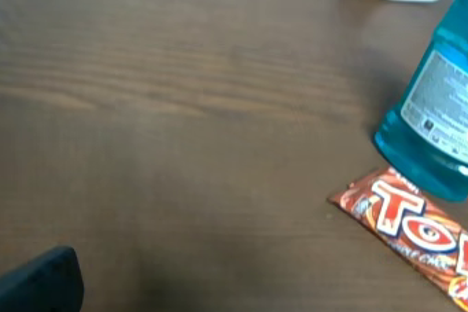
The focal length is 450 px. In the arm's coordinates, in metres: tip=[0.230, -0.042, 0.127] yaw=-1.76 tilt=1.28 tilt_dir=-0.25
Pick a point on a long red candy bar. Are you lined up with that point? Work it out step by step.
Long red candy bar: pixel (387, 204)
Where the gripper would land if lowered vertically: below the image
Offset right in the image ~ 0.090 m
Offset up in the image ~ 0.122 m
Image right, in the arm's axes = (cos(yaw), sin(yaw)) = (cos(-1.76), sin(-1.76)) = (-0.188, -0.982)
Image up, in the arm's axes = (-sin(yaw), cos(yaw)) = (0.982, -0.188)
Move = offset right * image right + offset up * image up = 0.090 * (-0.188, -0.982) + 0.122 * (0.982, -0.188) = (0.103, -0.111) m
New position = tip + move = (0.230, -0.042) + (0.103, -0.111) = (0.333, -0.153) m
Distance to move = sqrt(0.103**2 + (-0.111)**2) = 0.151 m
Lined up (within 0.02 m)? 0.151 >= 0.02, so no
